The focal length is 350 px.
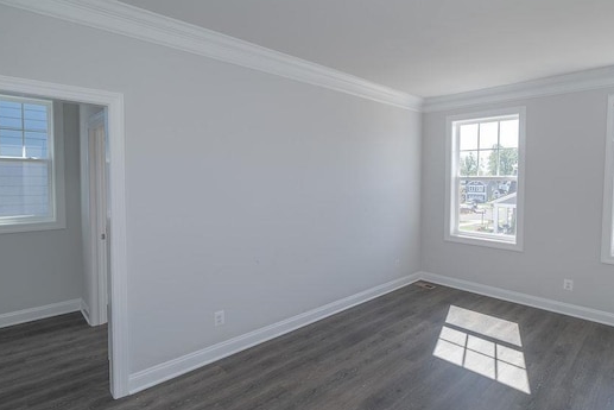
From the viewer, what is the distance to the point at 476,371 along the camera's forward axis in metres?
2.73

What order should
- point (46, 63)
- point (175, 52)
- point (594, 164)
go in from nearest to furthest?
1. point (46, 63)
2. point (175, 52)
3. point (594, 164)

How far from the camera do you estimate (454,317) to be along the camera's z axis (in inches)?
148

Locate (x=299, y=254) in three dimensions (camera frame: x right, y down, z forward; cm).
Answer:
(-6, 51, 363)

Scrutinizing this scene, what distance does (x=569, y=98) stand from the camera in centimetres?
361

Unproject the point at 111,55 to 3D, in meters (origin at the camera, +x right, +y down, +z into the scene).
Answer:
(-1.31, -1.01, 2.45)

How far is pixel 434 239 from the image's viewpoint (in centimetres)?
500

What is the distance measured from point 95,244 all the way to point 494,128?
4.86 meters

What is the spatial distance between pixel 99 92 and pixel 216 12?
947 millimetres

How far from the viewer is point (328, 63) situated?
342 cm

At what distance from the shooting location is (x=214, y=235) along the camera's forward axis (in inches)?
118

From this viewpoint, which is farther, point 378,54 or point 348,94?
point 348,94

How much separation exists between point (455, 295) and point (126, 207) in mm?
3911

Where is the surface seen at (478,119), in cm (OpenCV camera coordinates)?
(229, -114, 443)

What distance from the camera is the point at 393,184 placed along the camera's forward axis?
4.65m

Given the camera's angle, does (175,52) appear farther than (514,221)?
No

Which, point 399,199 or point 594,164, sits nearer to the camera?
point 594,164

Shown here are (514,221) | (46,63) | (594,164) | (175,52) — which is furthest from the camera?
(514,221)

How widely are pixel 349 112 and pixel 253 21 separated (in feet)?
5.64

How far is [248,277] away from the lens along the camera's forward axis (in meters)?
3.25

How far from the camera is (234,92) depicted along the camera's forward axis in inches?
119

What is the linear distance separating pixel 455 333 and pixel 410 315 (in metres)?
0.57

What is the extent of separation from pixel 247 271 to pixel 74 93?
1852mm
